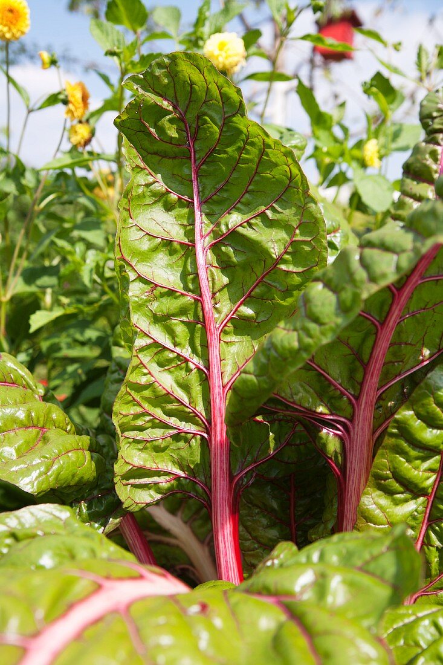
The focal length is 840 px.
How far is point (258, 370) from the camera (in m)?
0.64
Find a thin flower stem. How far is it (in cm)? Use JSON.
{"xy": [27, 230], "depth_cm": 114.2}
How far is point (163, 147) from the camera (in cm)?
75.2
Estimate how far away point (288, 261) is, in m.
0.75
